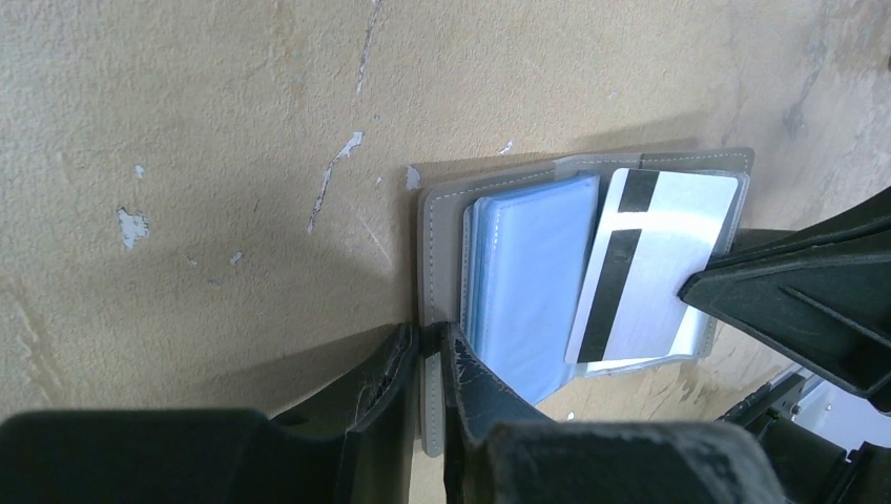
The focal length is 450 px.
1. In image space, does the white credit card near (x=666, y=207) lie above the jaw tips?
Yes.
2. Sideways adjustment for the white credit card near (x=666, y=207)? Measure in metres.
Right 0.089 metres.
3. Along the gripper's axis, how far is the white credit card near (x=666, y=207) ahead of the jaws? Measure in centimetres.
Approximately 4.8 centimetres.
